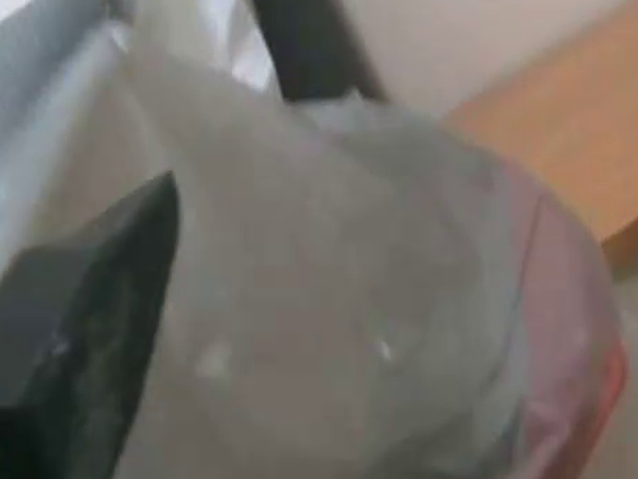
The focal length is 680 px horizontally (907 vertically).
viewer distance to point [291, 14]: 86.2 centimeters
depth reading for point [626, 57]: 51.7 centimeters
point [560, 113] observed depth: 53.5 centimeters
